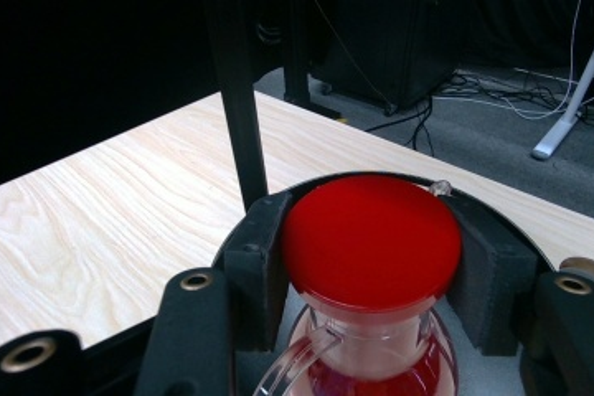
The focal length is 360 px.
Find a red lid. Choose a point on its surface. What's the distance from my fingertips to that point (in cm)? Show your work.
Where the fingertips would meet: pixel (359, 218), depth ≈ 11.2 cm
Red lid: pixel (372, 236), depth ≈ 8.2 cm
Forward = object depth − fingertip depth = 8.2 − 11.2 = -3.0 cm
Right of the fingertips ≈ 0.0 cm
Down from the fingertips ≈ 0.2 cm
Straight-line distance = √(forward² + right² + down²) = √((-3.0)² + 0.0² + 0.2²) = 3.0 cm
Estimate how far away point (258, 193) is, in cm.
29.9
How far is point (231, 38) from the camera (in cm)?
21.3
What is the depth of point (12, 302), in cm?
28.7
